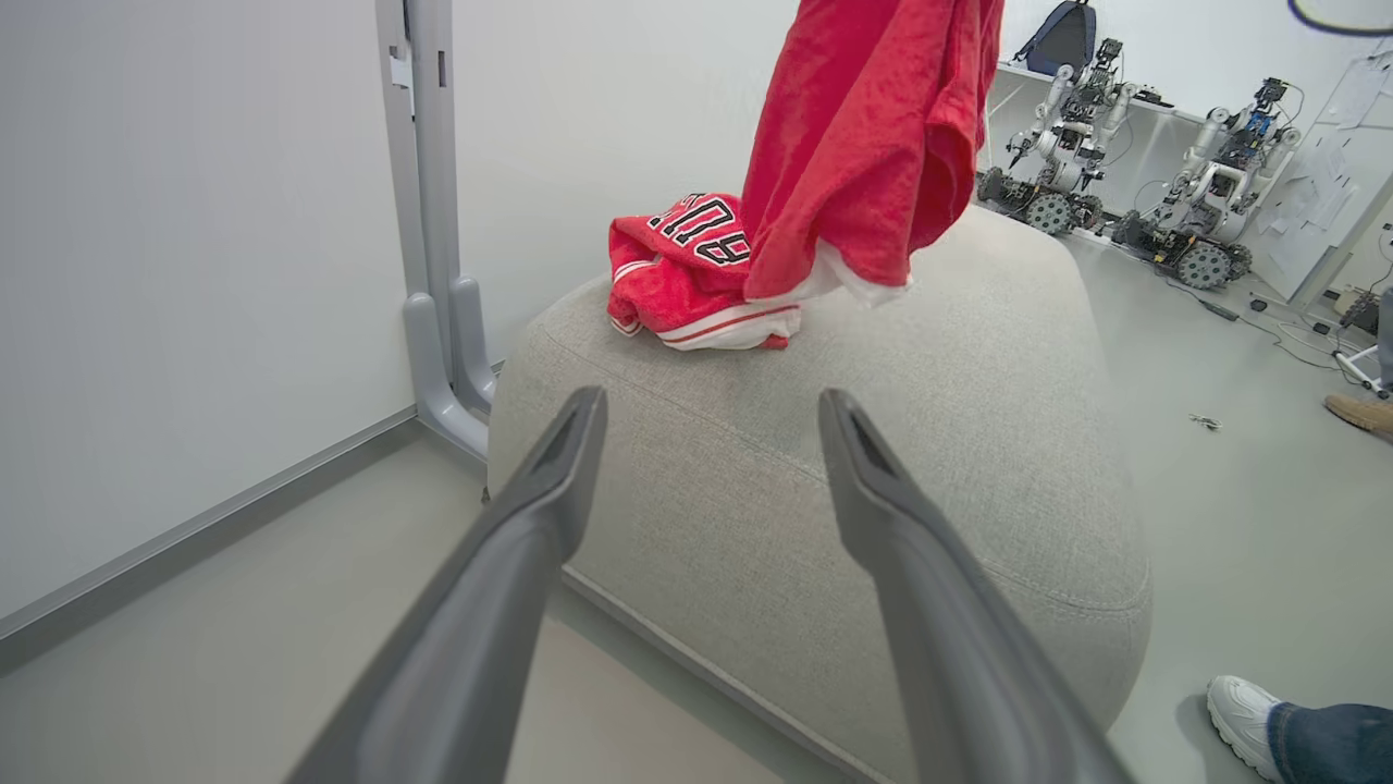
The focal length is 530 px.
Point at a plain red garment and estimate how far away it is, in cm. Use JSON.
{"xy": [679, 252], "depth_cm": 41.0}
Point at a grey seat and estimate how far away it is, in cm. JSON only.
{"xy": [713, 559], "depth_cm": 40.2}
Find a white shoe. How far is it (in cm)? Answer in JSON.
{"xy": [1241, 703], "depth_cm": 58.9}
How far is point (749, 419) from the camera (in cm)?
40.1
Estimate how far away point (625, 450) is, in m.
0.419
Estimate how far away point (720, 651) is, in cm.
44.4
